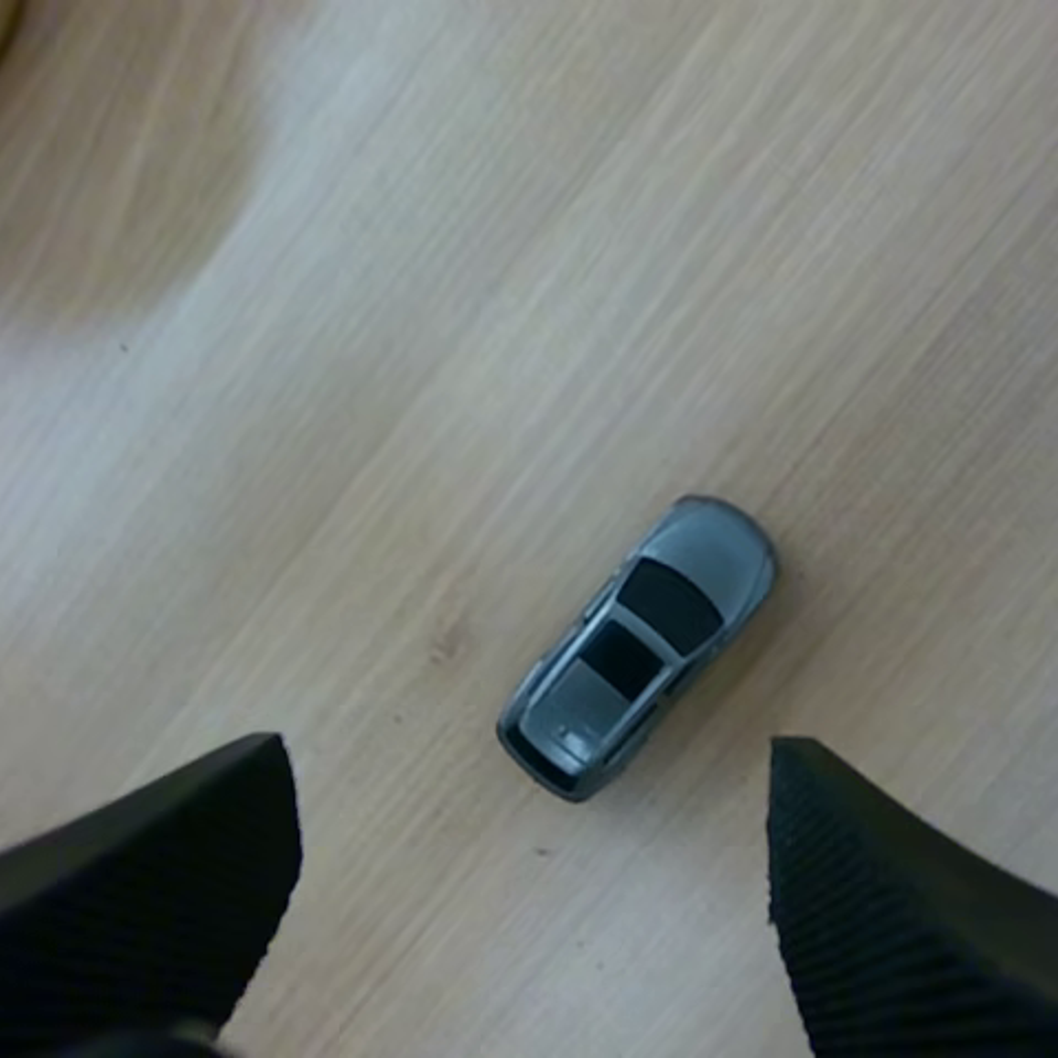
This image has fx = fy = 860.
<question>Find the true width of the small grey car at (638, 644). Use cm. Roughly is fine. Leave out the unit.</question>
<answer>2</answer>
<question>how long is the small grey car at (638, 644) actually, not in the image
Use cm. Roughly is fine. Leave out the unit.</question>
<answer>7</answer>
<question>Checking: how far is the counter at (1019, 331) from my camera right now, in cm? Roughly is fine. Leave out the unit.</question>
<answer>17</answer>
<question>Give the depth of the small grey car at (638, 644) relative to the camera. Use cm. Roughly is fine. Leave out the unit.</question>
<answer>16</answer>
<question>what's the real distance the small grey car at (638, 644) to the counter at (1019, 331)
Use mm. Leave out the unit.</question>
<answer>101</answer>
